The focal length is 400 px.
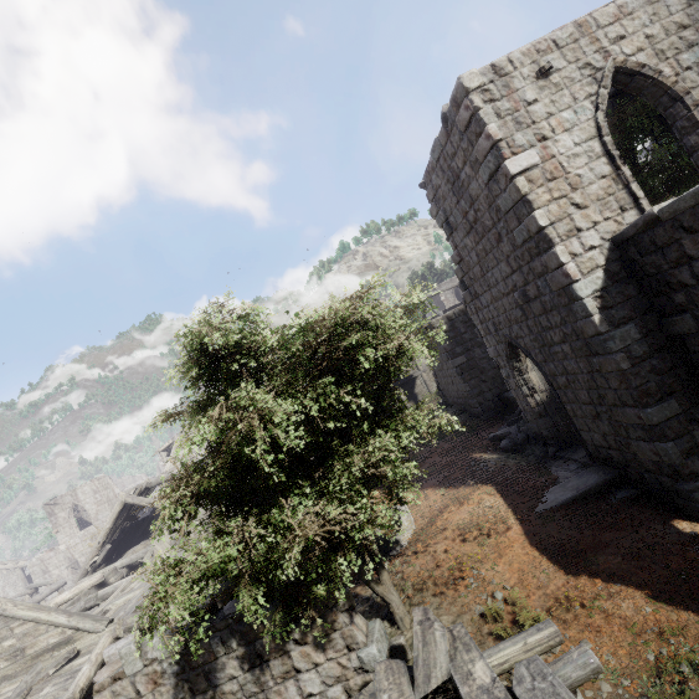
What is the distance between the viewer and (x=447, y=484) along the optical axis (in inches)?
530

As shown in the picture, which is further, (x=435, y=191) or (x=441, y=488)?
(x=441, y=488)

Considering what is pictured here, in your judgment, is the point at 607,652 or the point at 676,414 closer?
the point at 607,652

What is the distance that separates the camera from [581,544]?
8540 millimetres

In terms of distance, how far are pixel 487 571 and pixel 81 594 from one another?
60.0ft

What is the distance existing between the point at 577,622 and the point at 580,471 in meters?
5.04

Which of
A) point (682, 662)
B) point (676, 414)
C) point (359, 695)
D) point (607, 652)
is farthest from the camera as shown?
point (676, 414)

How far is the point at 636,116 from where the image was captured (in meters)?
11.0

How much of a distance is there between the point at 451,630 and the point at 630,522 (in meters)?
5.26

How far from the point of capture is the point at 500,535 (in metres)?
9.70

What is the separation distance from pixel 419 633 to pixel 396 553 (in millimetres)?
5708

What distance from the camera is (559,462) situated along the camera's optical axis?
12.4m

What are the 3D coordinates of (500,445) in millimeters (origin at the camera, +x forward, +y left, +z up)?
(14765, -5526, -3566)

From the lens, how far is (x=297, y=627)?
6675mm

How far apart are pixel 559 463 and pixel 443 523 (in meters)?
4.22

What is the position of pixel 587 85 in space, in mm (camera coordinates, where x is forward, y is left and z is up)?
(8996, -5028, 5582)

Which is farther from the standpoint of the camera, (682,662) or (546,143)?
(546,143)

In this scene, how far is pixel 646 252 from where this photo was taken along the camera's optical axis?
802 centimetres

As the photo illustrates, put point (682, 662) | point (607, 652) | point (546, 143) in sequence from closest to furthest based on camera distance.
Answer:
1. point (682, 662)
2. point (607, 652)
3. point (546, 143)

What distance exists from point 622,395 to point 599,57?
7215mm

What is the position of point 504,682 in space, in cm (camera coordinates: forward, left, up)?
(649, -257, -555)

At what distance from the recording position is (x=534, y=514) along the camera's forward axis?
10020mm

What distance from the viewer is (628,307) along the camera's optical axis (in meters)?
8.48
